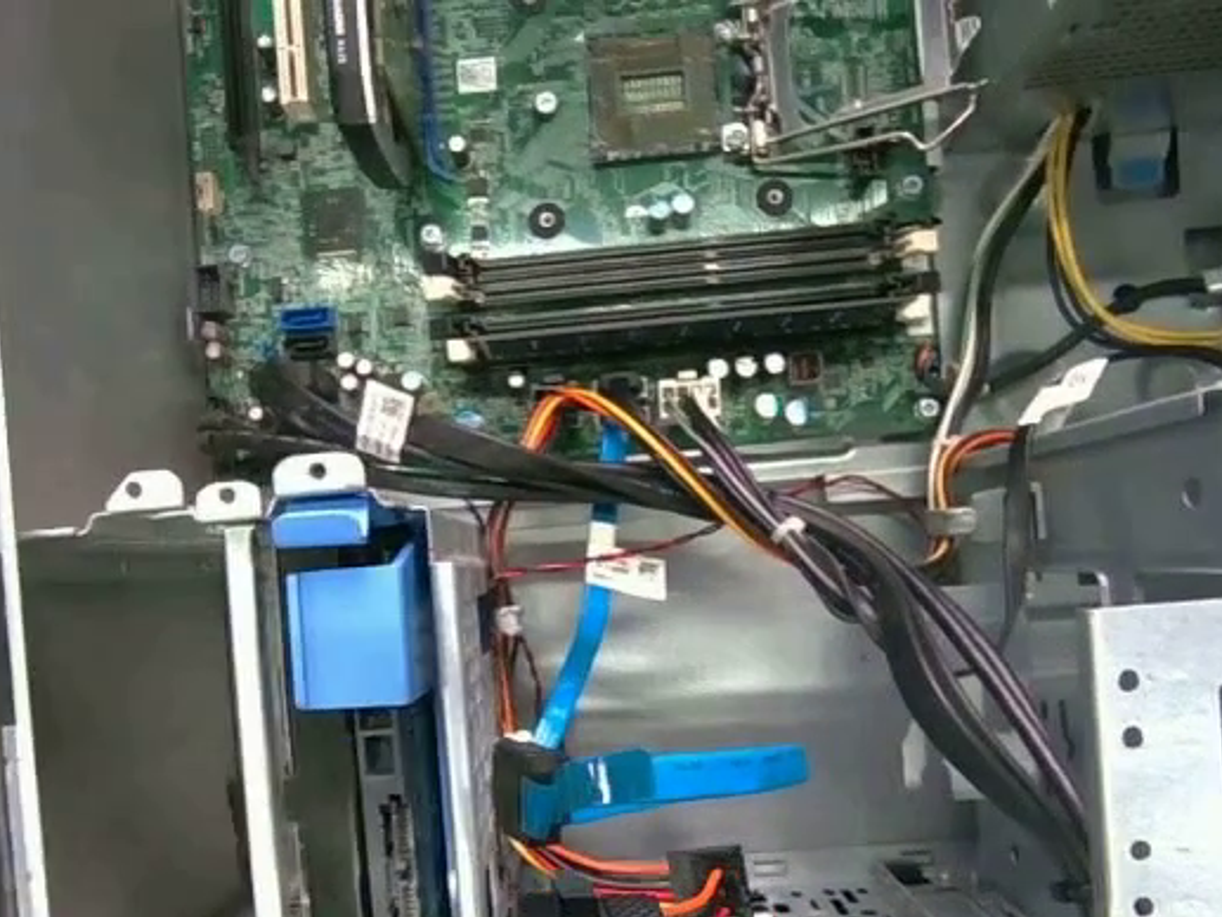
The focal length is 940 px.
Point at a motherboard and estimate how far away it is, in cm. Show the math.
Location: (476, 206)
Opposite edges: (197, 223), (932, 223)
Apparent span = 932 - 197 = 735 px
True span ~ 24.2 cm
Distance = focal length * true span / apparent span = 940 * 24.2 / 735 = 30.9 cm
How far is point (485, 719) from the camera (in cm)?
23.4
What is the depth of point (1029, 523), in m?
0.238
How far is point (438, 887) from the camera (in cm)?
18.8
